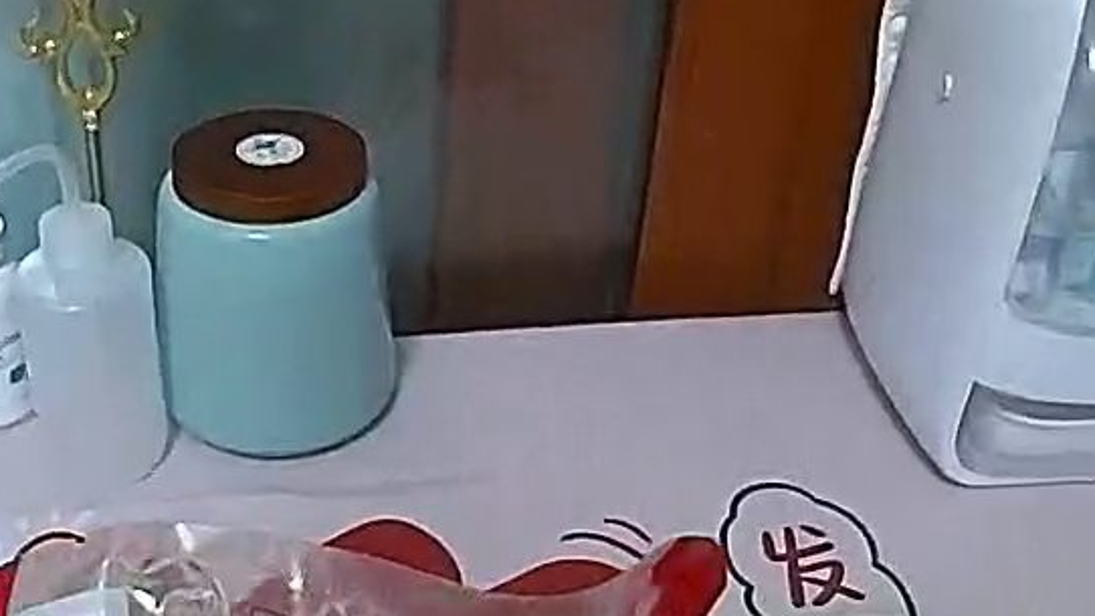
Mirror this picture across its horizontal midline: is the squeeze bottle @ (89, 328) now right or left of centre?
Left.
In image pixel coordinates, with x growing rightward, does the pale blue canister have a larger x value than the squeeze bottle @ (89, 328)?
Yes.
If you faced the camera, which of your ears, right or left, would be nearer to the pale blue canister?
Right.
